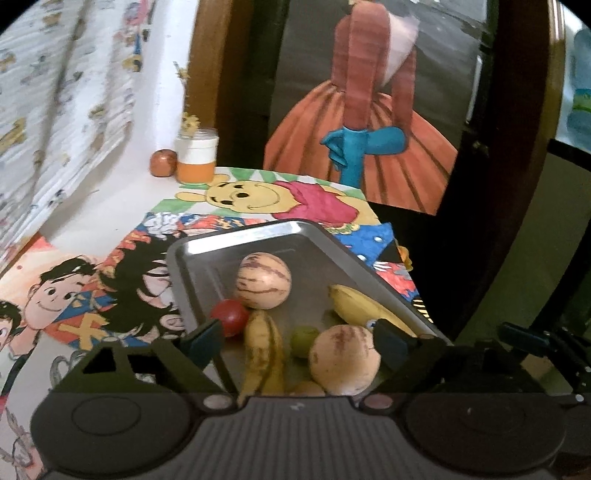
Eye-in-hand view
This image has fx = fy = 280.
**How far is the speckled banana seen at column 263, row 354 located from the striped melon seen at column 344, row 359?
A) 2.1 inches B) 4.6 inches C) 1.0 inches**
A

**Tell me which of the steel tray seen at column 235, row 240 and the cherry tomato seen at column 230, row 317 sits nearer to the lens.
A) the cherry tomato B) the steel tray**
A

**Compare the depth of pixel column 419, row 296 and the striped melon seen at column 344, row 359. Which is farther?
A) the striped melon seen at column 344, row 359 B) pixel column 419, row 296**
B

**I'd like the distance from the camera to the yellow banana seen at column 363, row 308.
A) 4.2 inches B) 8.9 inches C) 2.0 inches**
B

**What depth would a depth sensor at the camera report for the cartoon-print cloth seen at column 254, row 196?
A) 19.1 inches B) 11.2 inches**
A

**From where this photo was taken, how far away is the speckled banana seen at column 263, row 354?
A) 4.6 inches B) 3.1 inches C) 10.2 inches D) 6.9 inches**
D

